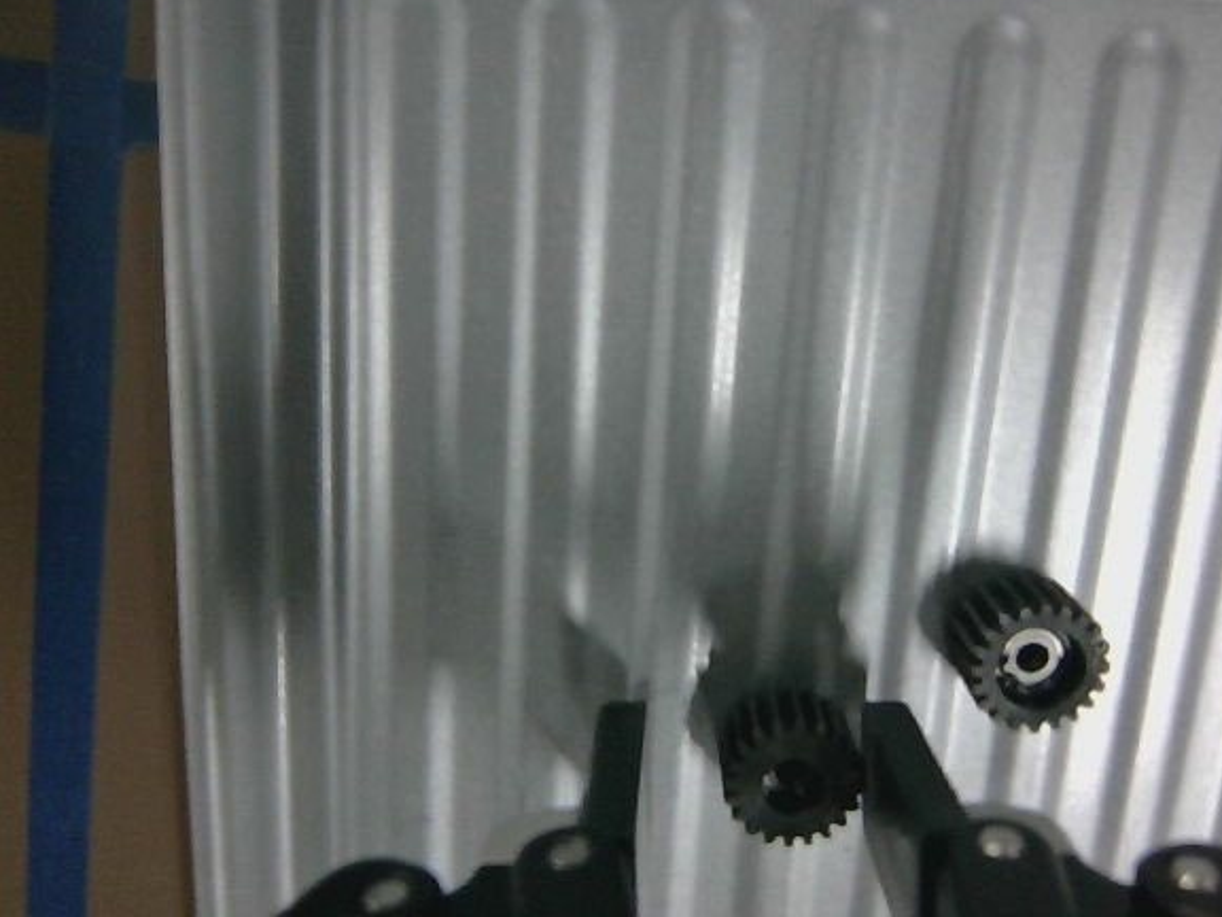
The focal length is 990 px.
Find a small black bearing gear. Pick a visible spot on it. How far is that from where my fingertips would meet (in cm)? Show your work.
Where the fingertips would meet: at (753, 763), depth: about 16.0 cm
Small black bearing gear: at (1027, 650), depth: about 15.0 cm
Ahead = object depth - fingertip depth = 15.0 - 16.0 = -1.0 cm
Right of the fingertips: about 4.1 cm
Down from the fingertips: about -2.1 cm
Straight-line distance = sqrt(ahead^2 + right^2 + down^2) = sqrt((-1.0)^2 + 4.1^2 + (-2.1)^2) = 4.7 cm
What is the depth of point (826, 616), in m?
0.156
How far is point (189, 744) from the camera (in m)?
0.155
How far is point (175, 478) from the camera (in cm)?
14.6
